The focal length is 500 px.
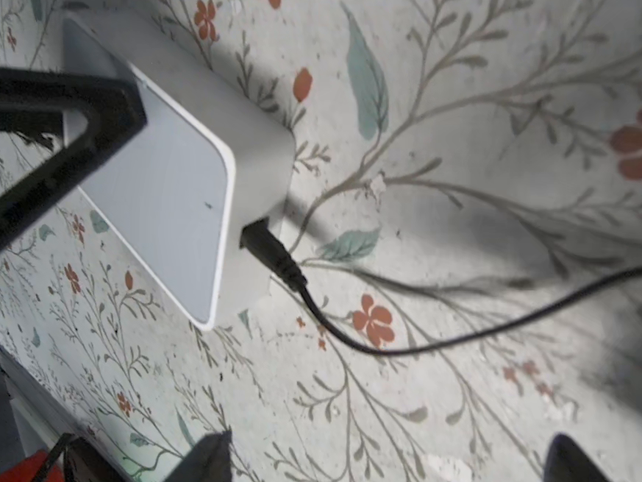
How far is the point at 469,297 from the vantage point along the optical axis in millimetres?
120

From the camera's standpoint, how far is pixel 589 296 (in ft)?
0.321

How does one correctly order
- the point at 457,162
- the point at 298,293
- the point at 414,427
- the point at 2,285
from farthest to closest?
the point at 2,285 > the point at 298,293 > the point at 414,427 > the point at 457,162

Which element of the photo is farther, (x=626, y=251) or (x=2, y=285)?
(x=2, y=285)

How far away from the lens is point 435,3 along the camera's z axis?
0.332ft

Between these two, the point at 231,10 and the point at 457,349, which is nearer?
the point at 457,349

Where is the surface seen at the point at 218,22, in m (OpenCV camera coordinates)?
(-0.032, -0.065, 0.157)

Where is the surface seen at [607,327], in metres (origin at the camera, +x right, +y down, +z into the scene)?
(0.059, 0.017, 0.097)

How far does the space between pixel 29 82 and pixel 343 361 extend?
0.117 meters

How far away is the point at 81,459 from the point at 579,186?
0.418 meters

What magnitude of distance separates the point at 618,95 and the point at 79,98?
141 millimetres

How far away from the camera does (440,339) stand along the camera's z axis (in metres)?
0.131

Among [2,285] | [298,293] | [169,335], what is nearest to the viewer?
[298,293]

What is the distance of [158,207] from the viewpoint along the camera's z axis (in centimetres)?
17.6

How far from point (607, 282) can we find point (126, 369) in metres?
0.278

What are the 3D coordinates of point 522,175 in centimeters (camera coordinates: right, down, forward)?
(4.3, -1.3, 10.0)

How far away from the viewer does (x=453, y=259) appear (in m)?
0.120

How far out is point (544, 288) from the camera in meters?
0.105

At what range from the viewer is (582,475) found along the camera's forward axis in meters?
0.078

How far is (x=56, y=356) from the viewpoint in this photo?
40.8 centimetres

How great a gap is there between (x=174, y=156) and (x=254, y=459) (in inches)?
5.23

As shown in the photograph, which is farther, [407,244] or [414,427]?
[414,427]

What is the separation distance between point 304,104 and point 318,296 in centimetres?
5.7
